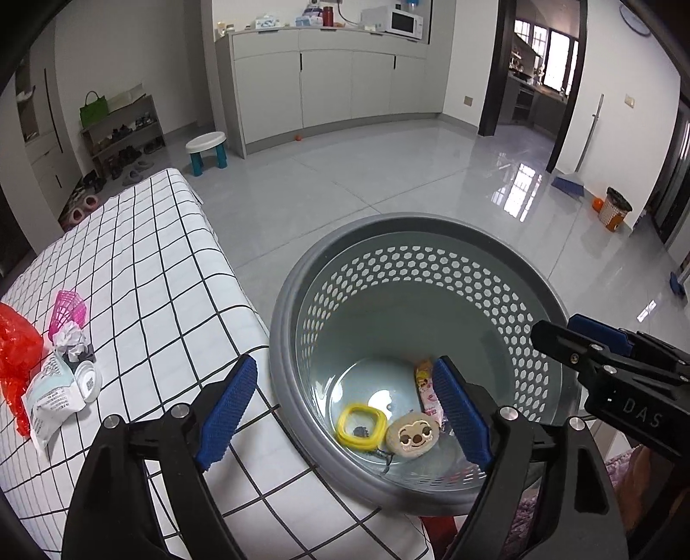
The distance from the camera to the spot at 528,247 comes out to 953 mm.
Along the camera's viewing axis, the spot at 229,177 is 1269 mm out.
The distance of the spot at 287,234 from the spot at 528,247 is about 1016 mm.
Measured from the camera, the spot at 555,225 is 1096 mm away.
